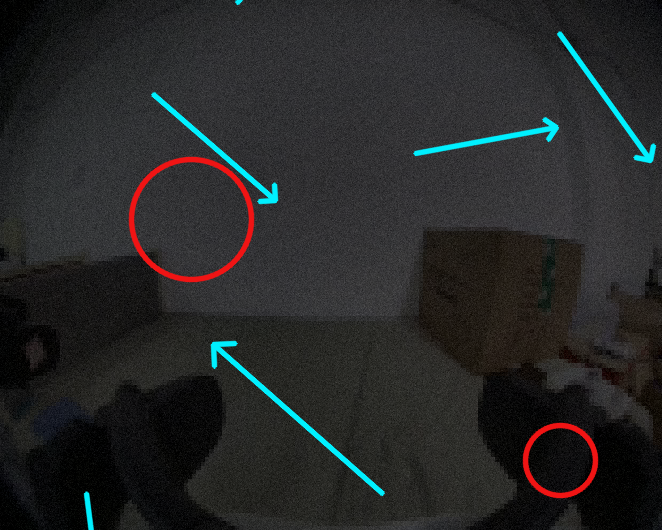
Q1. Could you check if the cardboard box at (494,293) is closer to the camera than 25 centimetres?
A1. no

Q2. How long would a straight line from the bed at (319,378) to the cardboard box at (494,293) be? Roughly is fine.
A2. Straight line: 60 centimetres.

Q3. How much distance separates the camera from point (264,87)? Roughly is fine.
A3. Looks like 101 centimetres.

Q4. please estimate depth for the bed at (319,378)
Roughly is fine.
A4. 64 centimetres or so.

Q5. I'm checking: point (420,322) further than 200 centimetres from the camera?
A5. no

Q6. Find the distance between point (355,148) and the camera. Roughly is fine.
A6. Somewhere near 108 centimetres.

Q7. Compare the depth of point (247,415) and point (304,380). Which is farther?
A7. The more distant is point (304,380).

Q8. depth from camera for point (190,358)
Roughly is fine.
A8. About 68 centimetres from the camera.

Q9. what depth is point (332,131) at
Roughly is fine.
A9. About 106 centimetres from the camera.

